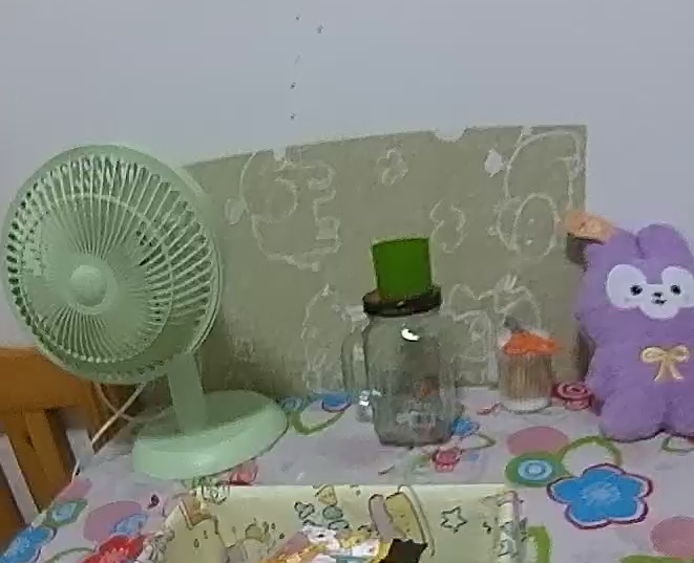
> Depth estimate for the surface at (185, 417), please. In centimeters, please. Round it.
~64 centimeters
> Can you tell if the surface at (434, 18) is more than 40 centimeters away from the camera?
yes
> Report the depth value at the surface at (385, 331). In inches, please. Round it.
~22 inches
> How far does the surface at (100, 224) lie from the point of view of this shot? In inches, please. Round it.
~20 inches
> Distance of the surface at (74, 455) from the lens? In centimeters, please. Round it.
~84 centimeters
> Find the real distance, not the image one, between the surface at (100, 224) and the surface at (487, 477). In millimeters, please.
~379 millimeters
